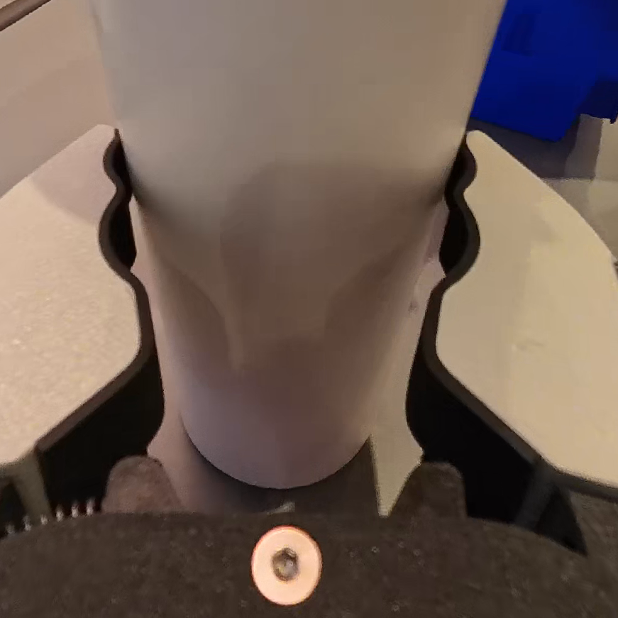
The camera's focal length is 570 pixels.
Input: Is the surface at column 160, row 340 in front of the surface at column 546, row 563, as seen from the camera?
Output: No.
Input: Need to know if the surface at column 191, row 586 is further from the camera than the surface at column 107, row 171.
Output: No.
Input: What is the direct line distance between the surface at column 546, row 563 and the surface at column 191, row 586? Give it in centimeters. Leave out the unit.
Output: 3.1
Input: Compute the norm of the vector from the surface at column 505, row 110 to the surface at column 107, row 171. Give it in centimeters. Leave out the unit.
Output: 25.1
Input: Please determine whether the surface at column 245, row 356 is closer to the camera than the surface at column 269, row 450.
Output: Yes.
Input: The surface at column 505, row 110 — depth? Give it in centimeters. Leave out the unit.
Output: 29.3
